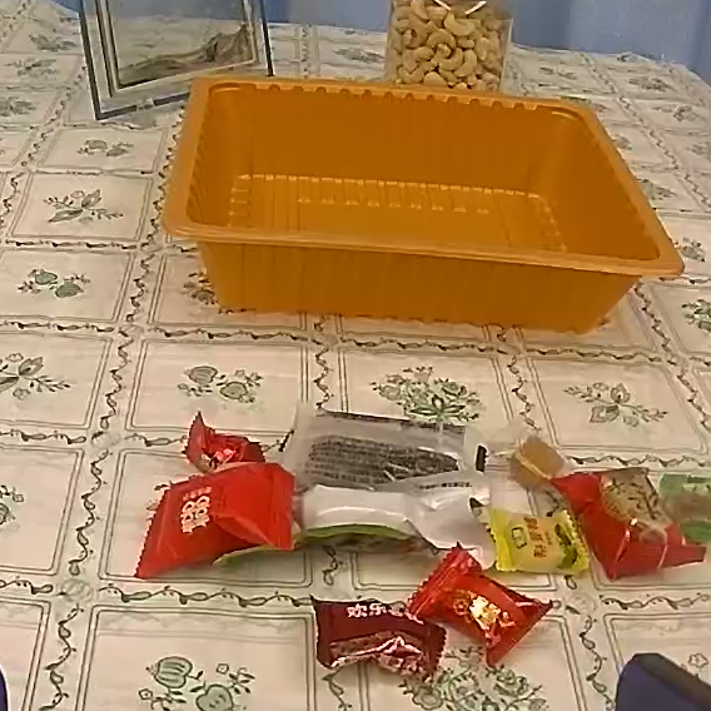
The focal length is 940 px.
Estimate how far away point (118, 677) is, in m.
0.323
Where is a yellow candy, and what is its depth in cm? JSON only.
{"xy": [538, 541], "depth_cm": 36.9}
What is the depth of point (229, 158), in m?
0.596
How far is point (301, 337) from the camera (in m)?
0.486
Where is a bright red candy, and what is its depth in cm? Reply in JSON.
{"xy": [478, 603], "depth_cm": 33.9}
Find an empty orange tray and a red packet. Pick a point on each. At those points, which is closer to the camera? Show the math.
Empty orange tray: at (416, 213), depth ≈ 59.3 cm
Red packet: at (213, 526), depth ≈ 34.5 cm
Comparison: 34.5 < 59.3
Closer: red packet
